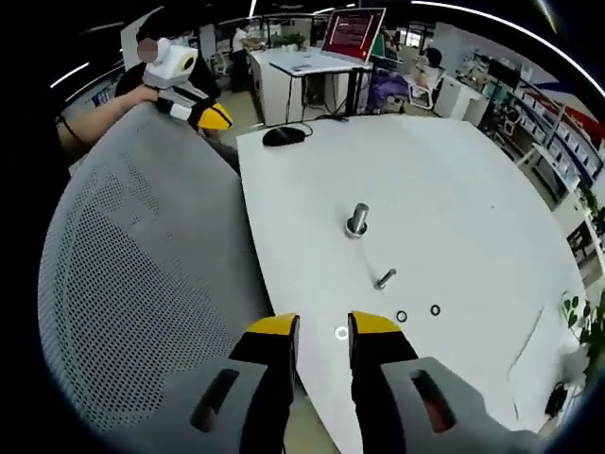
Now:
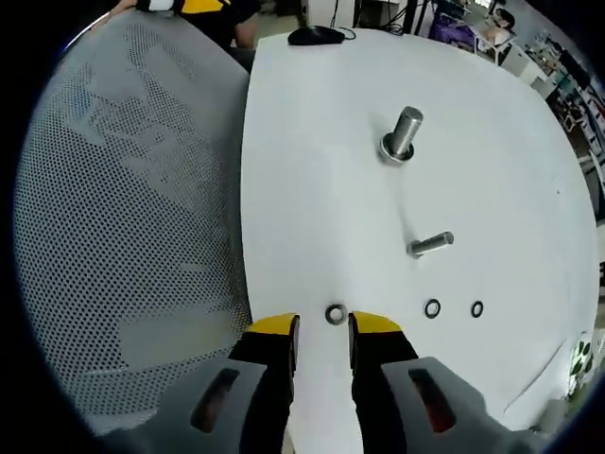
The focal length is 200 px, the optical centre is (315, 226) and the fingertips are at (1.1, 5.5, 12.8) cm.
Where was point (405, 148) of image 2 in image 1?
[361, 226]
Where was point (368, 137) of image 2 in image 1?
[334, 220]
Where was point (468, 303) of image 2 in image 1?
[428, 307]
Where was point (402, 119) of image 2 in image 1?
[356, 211]
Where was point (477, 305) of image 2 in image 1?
[435, 308]
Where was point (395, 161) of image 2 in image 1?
[356, 236]
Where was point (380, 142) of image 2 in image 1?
[344, 225]
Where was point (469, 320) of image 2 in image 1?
[432, 318]
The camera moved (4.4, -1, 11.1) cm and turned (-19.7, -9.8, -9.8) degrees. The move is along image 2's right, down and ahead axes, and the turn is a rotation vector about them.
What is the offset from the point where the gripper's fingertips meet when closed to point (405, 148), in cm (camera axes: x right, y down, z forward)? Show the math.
Match in image 1: (361, 226)
Lens distortion: too large to triangulate
Depth: about 16.7 cm
Right of the camera: about 8.6 cm
Down from the camera: about -7.5 cm
Offset = (right, down, depth) - fingertips = (8.6, -7.5, 16.7) - (1.1, 5.5, 12.8) = (7.5, -13.0, 3.9) cm
Between the fingers? no
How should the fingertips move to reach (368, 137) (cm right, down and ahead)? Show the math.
Match in image 1: (334, 220)
Lens distortion: too large to triangulate
Depth: about 20.4 cm
Right of the camera: about 6.0 cm
Down from the camera: about -10.0 cm
Offset = (right, down, depth) - fingertips = (6.0, -10.0, 20.4) - (1.1, 5.5, 12.8) = (4.9, -15.5, 7.6) cm
Between the fingers? no
